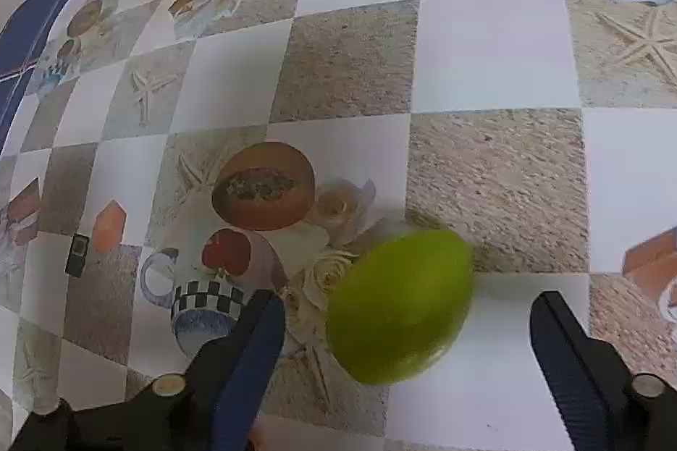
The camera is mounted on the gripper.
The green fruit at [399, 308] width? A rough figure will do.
About 4 cm.

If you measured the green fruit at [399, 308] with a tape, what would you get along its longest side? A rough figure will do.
Probably 5 cm.

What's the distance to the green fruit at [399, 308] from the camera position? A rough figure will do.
12 cm or so.

